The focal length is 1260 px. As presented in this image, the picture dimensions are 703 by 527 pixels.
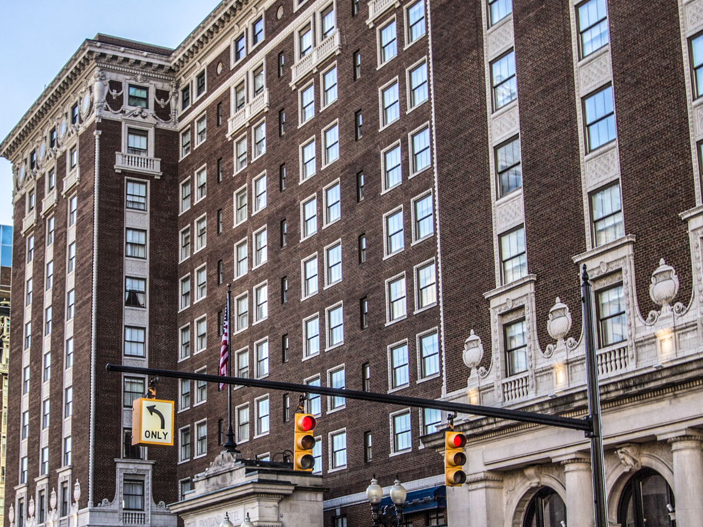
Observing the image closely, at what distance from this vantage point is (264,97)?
72380 millimetres

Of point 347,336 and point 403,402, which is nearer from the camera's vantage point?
point 403,402

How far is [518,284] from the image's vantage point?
1687 inches

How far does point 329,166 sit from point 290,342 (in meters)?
9.47

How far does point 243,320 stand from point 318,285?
890 centimetres

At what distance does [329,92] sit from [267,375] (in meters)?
15.5

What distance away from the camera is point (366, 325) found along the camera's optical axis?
60.2 metres

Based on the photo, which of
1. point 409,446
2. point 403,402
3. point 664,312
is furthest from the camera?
point 409,446

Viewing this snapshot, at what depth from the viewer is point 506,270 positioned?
1747 inches

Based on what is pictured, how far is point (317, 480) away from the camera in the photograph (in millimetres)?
59931

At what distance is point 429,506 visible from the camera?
5141 centimetres

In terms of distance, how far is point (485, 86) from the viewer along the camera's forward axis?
4676 cm

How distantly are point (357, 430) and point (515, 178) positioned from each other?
18.7 m

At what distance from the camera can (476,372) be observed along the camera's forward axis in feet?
144

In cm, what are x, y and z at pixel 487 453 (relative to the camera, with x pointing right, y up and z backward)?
(453, -636, -4276)

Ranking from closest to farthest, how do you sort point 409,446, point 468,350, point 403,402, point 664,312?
point 403,402, point 664,312, point 468,350, point 409,446

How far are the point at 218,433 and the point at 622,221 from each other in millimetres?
38791

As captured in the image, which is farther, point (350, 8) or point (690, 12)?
point (350, 8)

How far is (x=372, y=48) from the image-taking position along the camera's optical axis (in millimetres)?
62882

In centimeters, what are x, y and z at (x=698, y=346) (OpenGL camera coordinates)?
(944, -228, -3551)

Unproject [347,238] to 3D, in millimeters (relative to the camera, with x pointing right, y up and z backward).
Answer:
(-235, 1226, -62567)

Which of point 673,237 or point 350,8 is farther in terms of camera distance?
point 350,8

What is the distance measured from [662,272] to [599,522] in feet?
42.6
